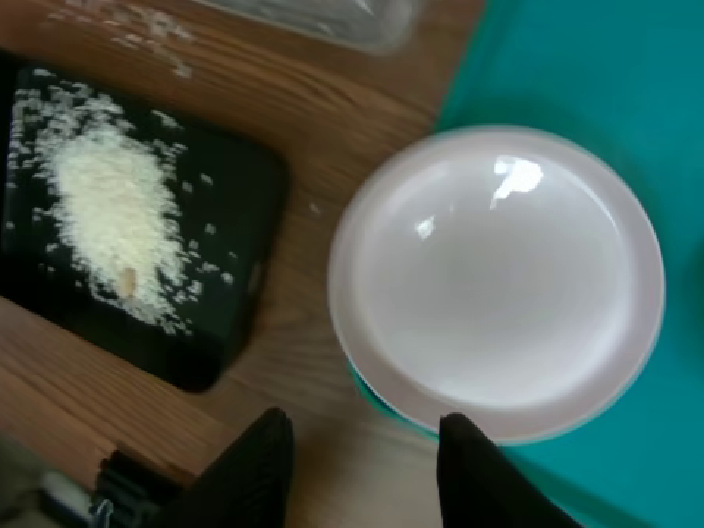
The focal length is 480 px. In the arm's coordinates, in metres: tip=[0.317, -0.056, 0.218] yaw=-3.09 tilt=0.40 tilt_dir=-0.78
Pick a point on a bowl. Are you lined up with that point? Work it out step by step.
Bowl: at (497, 273)
Spot straight below the gripper: (458, 267)
Gap right in the picture ≈ 0.024 m
Gap up in the picture ≈ -0.002 m
Picture right, in the arm's axes = (cos(yaw), sin(yaw)) = (cos(-3.09), sin(-3.09)) = (-0.999, -0.052)
Picture up, in the arm's axes = (-sin(yaw), cos(yaw)) = (0.052, -0.999)
Move = gap right × picture right + gap up × picture up = 0.024 × (-0.999, -0.052) + (-0.002) × (0.052, -0.999) = (-0.024, 0.001) m
Goal = tip + move = (0.317, -0.056) + (-0.024, 0.001) = (0.293, -0.055) m
Length of the move = √((-0.024)² + 0.001²) = 0.024 m
Lined up (within 0.02 m)? 0.024 ≥ 0.02, so no
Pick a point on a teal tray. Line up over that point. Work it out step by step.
Teal tray: at (669, 81)
Spot straight below the gripper: (458, 267)
Gap right in the picture ≈ 0.108 m
Gap up in the picture ≈ 0.107 m
Picture right, in the arm's axes = (cos(yaw), sin(yaw)) = (cos(-3.09), sin(-3.09)) = (-0.999, -0.052)
Picture up, in the arm's axes = (-sin(yaw), cos(yaw)) = (0.052, -0.999)
Move = gap right × picture right + gap up × picture up = 0.108 × (-0.999, -0.052) + 0.107 × (0.052, -0.999) = (-0.102, -0.113) m
Goal = tip + move = (0.317, -0.056) + (-0.102, -0.113) = (0.215, -0.169) m
Length of the move = √((-0.102)² + (-0.113)²) = 0.152 m
Lined up already (within 0.02 m)? 0.152 ≥ 0.02, so no
